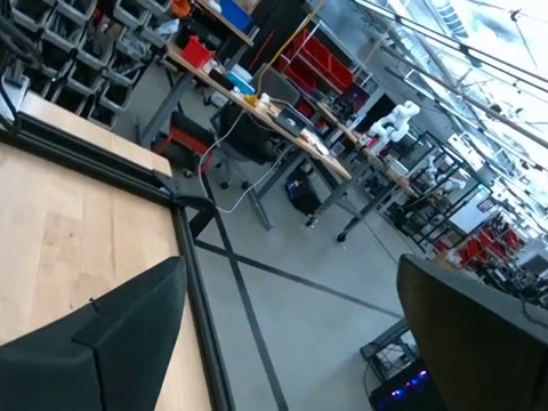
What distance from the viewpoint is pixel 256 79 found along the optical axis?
2.653 metres

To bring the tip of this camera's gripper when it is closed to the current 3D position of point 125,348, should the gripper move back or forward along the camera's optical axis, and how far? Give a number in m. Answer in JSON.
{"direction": "back", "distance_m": 0.043}

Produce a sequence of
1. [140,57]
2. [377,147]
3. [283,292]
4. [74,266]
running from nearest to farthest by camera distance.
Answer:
[74,266] < [140,57] < [283,292] < [377,147]

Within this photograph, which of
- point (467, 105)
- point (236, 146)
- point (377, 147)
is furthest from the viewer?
point (467, 105)

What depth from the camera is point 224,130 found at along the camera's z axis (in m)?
2.815

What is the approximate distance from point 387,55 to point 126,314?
5479 millimetres

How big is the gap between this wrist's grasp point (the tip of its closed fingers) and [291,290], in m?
2.484

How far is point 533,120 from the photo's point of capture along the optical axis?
14.754 ft

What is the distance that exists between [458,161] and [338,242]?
6.837ft

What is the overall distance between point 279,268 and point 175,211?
2.035 m

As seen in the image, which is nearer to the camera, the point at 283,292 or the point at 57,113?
the point at 57,113

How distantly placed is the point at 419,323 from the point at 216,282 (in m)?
2.002

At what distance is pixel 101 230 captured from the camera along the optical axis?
0.502 meters

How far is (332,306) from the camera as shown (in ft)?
9.044

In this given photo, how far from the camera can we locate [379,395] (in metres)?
2.109

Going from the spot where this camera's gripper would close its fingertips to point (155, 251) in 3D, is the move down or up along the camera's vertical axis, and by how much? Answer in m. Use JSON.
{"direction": "down", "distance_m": 0.051}

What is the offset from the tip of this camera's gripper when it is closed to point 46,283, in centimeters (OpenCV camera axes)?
(-25.2, 6.6, 27.6)

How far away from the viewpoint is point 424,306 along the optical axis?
0.093 m

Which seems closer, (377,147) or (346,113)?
(377,147)

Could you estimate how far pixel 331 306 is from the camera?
2.742 m

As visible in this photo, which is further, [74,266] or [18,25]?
[18,25]

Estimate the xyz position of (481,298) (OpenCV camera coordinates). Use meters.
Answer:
(0.042, 0.019, 0.077)

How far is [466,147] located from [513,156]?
0.532 meters

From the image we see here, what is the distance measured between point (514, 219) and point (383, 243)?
58.98 inches

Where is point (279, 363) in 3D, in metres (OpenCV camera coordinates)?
(0.024, 0.805, 1.875)

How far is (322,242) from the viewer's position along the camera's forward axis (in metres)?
3.624

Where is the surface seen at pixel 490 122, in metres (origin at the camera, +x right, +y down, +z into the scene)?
(2.696, -1.033, 4.733)
